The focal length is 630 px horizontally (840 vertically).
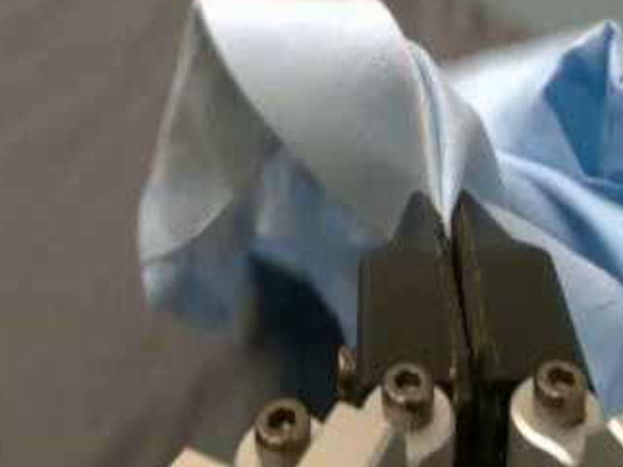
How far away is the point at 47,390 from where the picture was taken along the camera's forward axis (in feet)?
1.319

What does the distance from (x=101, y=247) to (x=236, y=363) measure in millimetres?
156

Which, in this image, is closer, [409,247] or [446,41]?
[409,247]

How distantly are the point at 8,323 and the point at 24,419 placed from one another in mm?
75

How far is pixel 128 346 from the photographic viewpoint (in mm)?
395

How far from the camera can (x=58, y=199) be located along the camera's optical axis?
1.680 feet

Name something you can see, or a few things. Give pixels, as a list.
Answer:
- shirt (330, 118)

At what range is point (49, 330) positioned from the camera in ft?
1.415

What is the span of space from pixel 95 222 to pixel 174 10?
9.48 inches

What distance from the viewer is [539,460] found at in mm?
83

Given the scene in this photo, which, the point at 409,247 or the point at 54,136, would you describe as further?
the point at 54,136

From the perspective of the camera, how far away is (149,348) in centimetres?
38.7

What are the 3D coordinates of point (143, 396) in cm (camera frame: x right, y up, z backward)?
(-9.4, -6.9, -36.5)

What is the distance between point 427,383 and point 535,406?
16 mm

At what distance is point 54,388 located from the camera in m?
0.399

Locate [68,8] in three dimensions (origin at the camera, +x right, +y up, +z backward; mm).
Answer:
(-258, 180, -700)

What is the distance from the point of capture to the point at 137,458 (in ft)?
1.113
